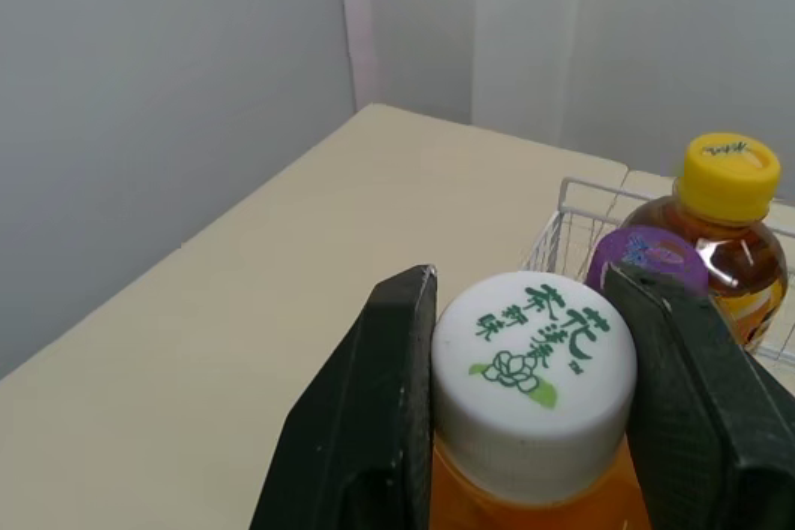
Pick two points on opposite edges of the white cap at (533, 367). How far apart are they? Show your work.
Real size ≈ 3.3 cm
Opposite edges: (533, 273), (533, 503)
Size in the image = 503 − 273 = 230 px
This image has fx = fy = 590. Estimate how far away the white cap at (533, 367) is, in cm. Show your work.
Depth = focal length × real size ÷ size in the image = 590 × 3.3 ÷ 230 = 8.5 cm
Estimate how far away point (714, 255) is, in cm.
20.4
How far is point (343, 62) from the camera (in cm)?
88.8
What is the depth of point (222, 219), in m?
0.653
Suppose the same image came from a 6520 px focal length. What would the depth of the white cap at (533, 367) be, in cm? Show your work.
Depth = focal length × real size ÷ size in the image = 6520 × 3.3 ÷ 230 = 93.5 cm
